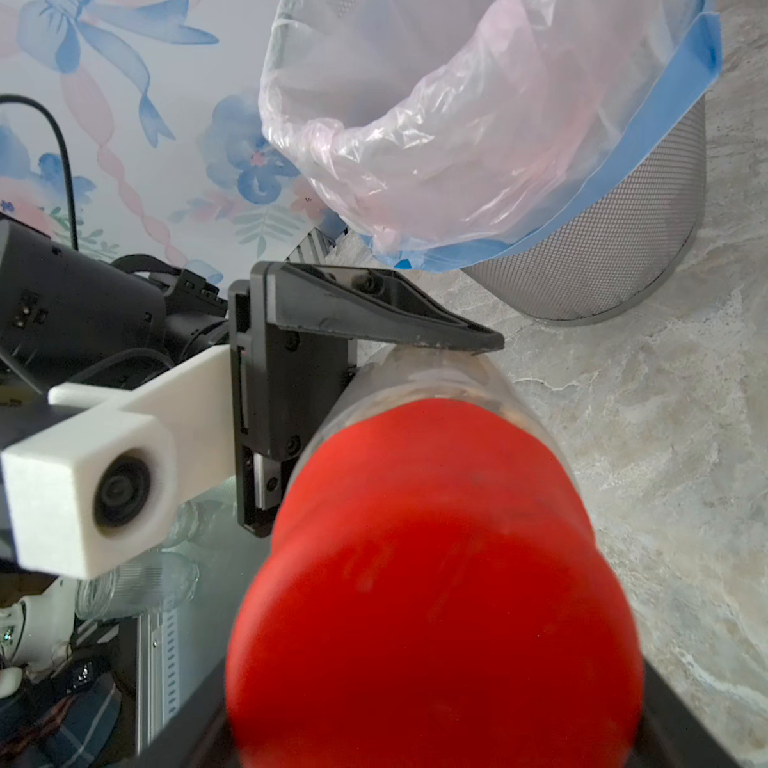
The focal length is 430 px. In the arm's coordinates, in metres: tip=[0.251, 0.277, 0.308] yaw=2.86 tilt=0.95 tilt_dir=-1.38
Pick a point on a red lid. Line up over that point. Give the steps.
Red lid: at (407, 585)
Going straight down, the gripper lands at: (652, 576)
Offset right in the picture ≈ 0.020 m (measured in the arm's xy plane; from this camera angle, the point appears left of the landing spot)
Offset up in the picture ≈ 0.011 m (measured in the arm's xy plane; from this camera angle, the point appears below the landing spot)
Picture right, in the arm's axes = (cos(yaw), sin(yaw)) = (cos(2.86), sin(2.86)) = (-0.961, 0.278)
Picture up, in the arm's axes = (-sin(yaw), cos(yaw)) = (-0.278, -0.961)
Move = offset right · picture right + offset up · picture up = 0.020 · (-0.961, 0.278) + 0.011 · (-0.278, -0.961) = (-0.022, -0.005) m
Target = tip + move = (0.251, 0.277) + (-0.022, -0.005) = (0.229, 0.272) m
Length of the move = √((-0.022)² + (-0.005)²) = 0.023 m
Lined up before the move (within 0.02 m)? 0.023 ≥ 0.02, so no
